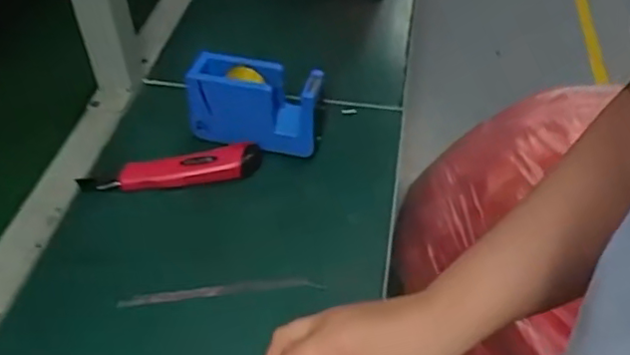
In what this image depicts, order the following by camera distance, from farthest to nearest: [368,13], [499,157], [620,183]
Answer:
[499,157] > [368,13] > [620,183]

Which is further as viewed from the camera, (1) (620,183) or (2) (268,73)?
(2) (268,73)

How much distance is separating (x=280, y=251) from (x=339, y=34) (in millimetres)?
493

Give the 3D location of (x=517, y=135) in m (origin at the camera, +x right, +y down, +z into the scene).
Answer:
(0.397, -0.083, 1.230)

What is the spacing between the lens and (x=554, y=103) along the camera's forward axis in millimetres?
1230

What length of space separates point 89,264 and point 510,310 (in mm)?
370

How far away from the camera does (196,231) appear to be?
0.582 m

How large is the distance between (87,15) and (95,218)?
20.8cm

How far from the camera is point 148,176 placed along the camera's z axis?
607 mm

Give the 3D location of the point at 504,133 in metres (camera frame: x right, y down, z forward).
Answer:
(0.378, -0.088, 1.250)

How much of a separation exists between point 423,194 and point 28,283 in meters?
0.870

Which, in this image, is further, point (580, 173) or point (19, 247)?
point (19, 247)

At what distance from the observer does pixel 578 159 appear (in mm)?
387

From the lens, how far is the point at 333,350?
0.391 meters

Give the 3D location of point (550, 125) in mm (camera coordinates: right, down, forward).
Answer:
(457, -101, 1215)

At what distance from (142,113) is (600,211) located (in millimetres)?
548

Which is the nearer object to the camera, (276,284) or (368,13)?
(276,284)

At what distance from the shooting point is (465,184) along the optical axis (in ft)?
3.856

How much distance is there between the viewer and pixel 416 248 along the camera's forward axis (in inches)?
48.11

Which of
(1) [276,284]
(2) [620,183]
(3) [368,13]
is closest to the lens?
(2) [620,183]

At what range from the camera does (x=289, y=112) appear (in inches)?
25.22

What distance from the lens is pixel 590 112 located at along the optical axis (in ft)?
4.058

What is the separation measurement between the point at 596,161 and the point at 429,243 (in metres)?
0.864
